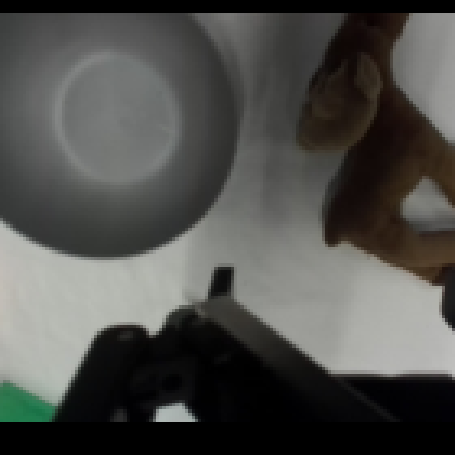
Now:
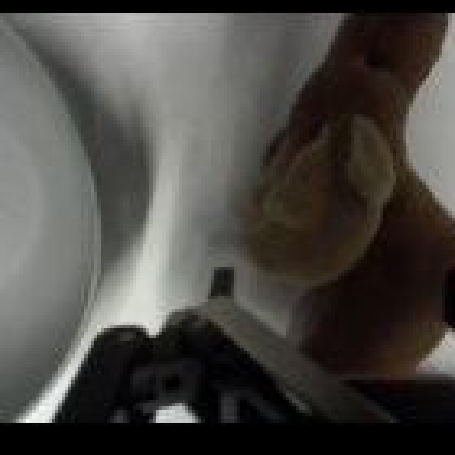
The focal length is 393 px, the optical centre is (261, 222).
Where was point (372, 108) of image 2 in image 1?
[369, 47]
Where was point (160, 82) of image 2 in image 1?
[246, 42]
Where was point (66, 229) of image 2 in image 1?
[197, 132]
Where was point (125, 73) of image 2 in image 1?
[226, 38]
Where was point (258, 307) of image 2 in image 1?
[307, 178]
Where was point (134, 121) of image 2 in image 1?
[232, 67]
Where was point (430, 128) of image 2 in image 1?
[410, 60]
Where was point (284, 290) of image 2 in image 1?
[323, 167]
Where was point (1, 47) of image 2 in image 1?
[167, 27]
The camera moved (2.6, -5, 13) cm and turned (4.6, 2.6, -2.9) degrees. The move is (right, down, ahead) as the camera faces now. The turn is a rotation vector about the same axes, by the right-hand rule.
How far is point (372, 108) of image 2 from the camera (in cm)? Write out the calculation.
Same point in image 1: (369, 47)
Lens distortion: small
With the camera's turn undone = (369, 47) rotated by (-4.6, -2.6, 2.9) degrees = (355, 90)
Shift in y = 90 - 108 = -18 px
Pixels from centre = 90 - 222 = -132 px
Depth = (focal length * move down - pixels from centre * move ahead) / shift = (393 * (-5) - (-132) * 13) / (-18) = (-1965 - (-1716)) / (-18) = -249 / (-18) = 13.8 cm
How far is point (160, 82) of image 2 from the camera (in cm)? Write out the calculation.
Same point in image 1: (246, 42)
Lens distortion: small
With the camera's turn undone = (246, 42) rotated by (-4.6, -2.6, 2.9) degrees = (237, 78)
Shift in x = 237 - 160 = 77 px
Pixels from centre = 237 - 261 = -24 px
Depth = (focal length * move right - pixels from centre * move ahead) / shift = (393 * 2.6 - (-24) * 13) / 77 = (1021.8 - (-312)) / 77 = 1333.8 / 77 = 17.3 cm
